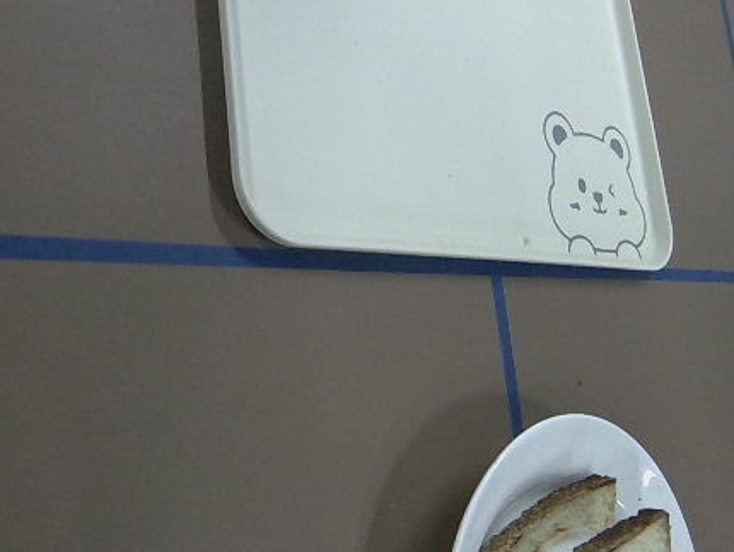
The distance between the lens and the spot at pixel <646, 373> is 572 millimetres.
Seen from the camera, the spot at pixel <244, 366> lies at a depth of 356 millimetres.
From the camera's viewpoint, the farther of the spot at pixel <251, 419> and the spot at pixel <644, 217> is the spot at pixel <644, 217>.
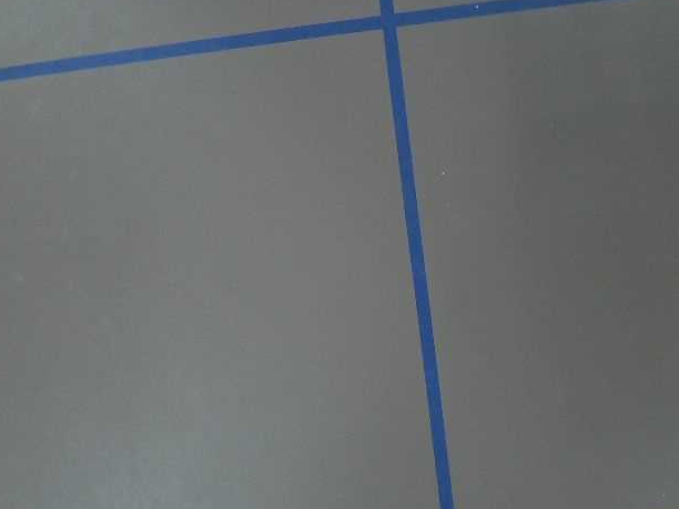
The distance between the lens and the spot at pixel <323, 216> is 390 millimetres.
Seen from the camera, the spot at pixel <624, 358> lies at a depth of 384 millimetres.
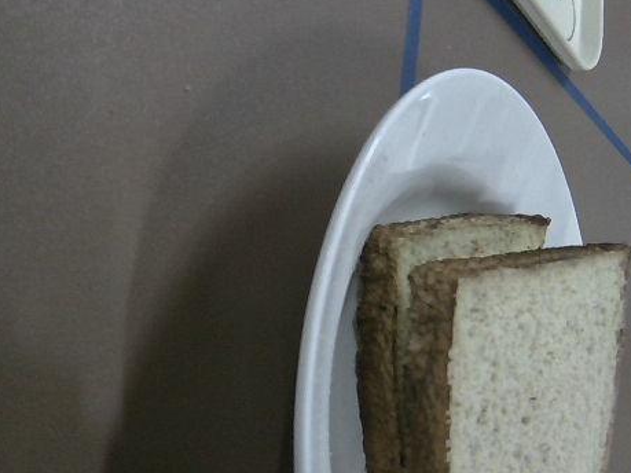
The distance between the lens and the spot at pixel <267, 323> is 189 millimetres.
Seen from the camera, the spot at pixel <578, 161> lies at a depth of 412 millimetres.
